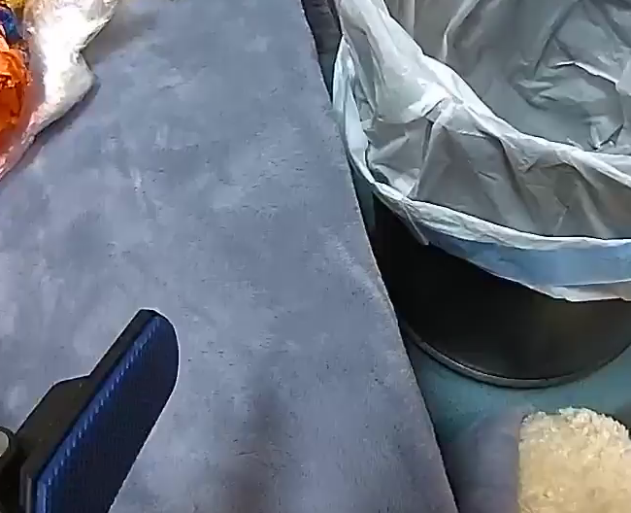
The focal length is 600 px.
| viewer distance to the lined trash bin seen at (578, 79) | 42.6 centimeters. |
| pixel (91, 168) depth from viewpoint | 23.1 centimeters. |
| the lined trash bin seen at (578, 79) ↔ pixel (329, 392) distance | 36.6 centimeters. |
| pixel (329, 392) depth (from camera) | 17.8 centimeters. |
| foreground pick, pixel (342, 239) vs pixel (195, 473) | Pixel (195, 473). |
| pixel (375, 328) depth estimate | 18.7 centimeters. |
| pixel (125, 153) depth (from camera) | 23.3 centimeters. |
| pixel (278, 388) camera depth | 18.0 centimeters. |
